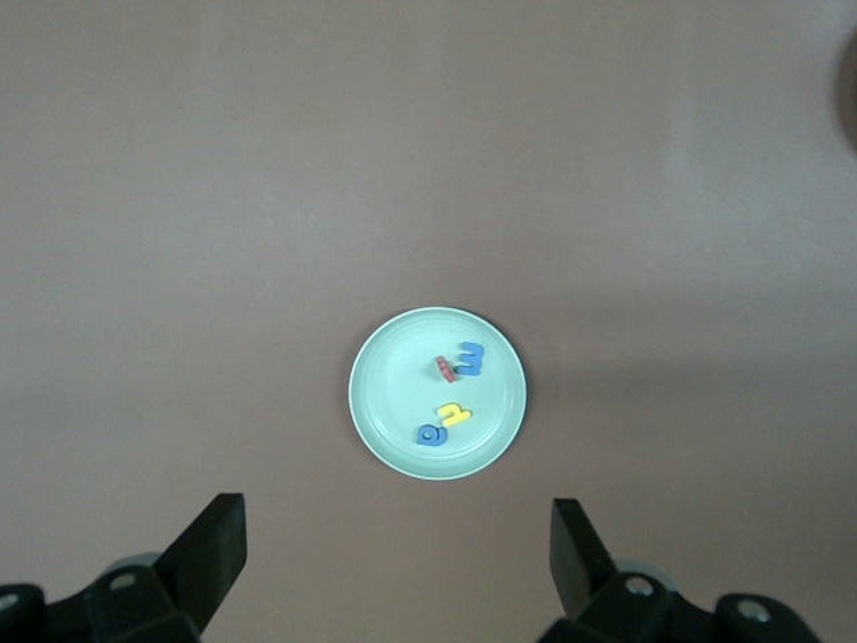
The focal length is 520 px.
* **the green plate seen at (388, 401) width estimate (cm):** 20.2
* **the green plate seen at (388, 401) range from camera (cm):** 61.1
